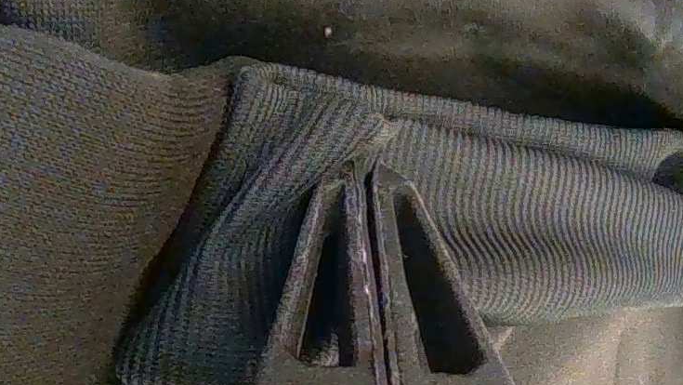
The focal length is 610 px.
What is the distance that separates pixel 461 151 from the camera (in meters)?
0.13

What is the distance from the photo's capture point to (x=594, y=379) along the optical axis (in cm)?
19.5

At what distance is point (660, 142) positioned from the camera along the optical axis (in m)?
0.17

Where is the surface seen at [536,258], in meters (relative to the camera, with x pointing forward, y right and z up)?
(0.138, 0.043, -0.015)

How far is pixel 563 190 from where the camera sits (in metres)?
0.14

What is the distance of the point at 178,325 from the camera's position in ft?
0.33

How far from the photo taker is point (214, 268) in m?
0.10

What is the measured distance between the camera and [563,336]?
0.18 m

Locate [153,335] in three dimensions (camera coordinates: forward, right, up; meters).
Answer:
(0.101, -0.032, -0.024)

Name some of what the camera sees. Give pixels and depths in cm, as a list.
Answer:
- hoodie (550, 232): 14.1 cm

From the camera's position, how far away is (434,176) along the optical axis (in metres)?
0.13
